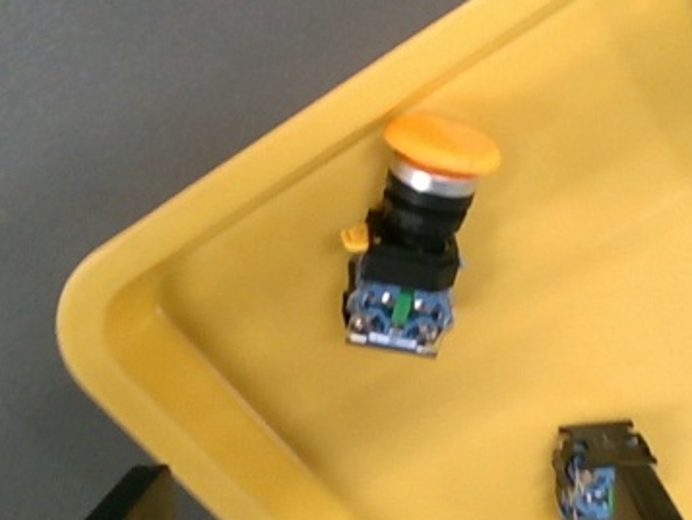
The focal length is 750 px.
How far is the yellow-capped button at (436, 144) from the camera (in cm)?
23.3
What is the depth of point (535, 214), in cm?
27.5
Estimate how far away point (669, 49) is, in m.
0.258
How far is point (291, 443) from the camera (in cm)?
30.0
